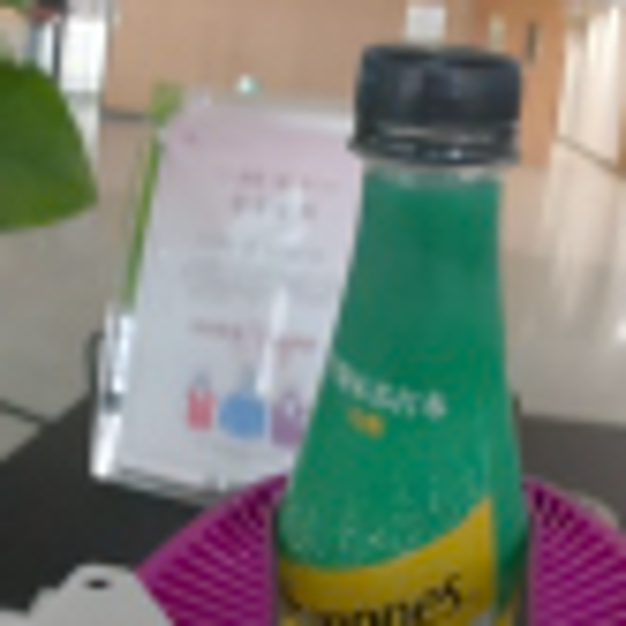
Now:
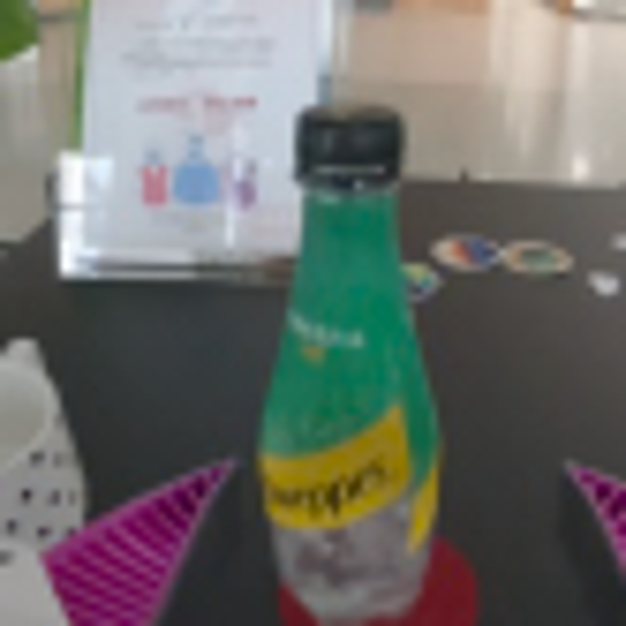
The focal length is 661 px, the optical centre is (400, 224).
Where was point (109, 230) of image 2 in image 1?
[149, 443]
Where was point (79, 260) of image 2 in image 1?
[115, 465]
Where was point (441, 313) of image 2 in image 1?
hidden
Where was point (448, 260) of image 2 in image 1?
hidden
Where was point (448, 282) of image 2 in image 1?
hidden
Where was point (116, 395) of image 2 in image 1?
out of view
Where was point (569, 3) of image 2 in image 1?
out of view
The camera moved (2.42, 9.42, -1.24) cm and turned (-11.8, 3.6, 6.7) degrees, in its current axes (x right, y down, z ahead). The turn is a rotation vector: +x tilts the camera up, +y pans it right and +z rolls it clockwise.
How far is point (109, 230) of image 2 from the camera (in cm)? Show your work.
Same point in image 1: (149, 443)
Lens distortion: too large to triangulate
Estimated depth ≈ 51.5 cm
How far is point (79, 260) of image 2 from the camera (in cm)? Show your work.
Same point in image 1: (115, 465)
Lens distortion: too large to triangulate
Estimated depth ≈ 51.5 cm
